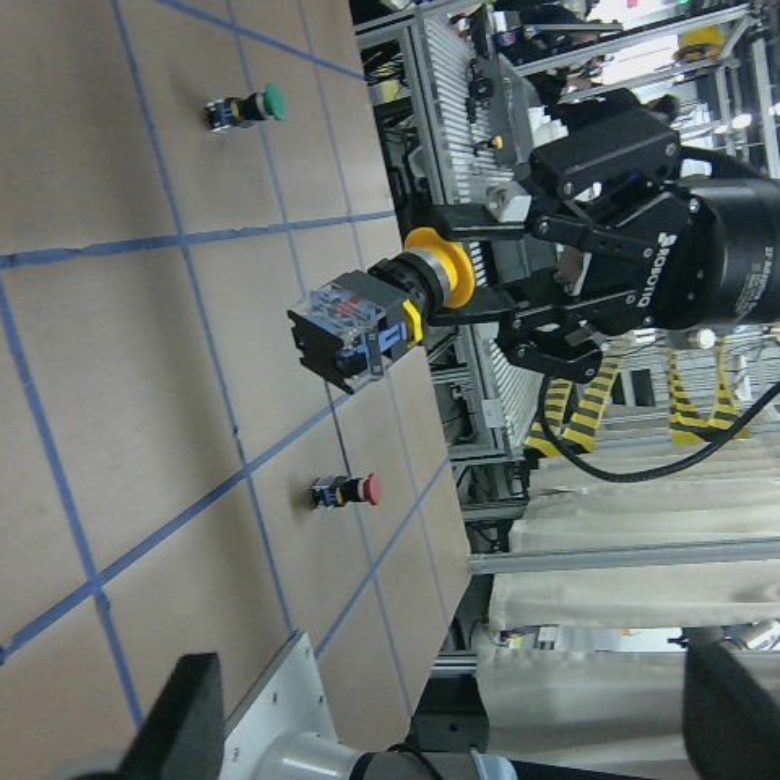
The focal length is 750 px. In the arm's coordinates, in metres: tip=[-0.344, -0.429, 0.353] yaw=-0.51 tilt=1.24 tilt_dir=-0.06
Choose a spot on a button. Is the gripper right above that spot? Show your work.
Button: at (379, 309)
Spot straight below the gripper: left of the image
Gap right in the image: about 0.143 m
Gap up in the image: about 0.156 m
Image right, in the arm's axes = (cos(yaw), sin(yaw)) = (cos(-0.51), sin(-0.51)) = (0.873, -0.488)
Image up, in the arm's axes = (-sin(yaw), cos(yaw)) = (0.488, 0.873)
Move = gap right * image right + gap up * image up = 0.143 * (0.873, -0.488) + 0.156 * (0.488, 0.873) = (0.201, 0.066) m
New position = tip + move = (-0.344, -0.429) + (0.201, 0.066) = (-0.143, -0.363) m
Distance to move = sqrt(0.201^2 + 0.066^2) = 0.212 m
Lined up (within 0.02 m)? 0.212 >= 0.02, so no
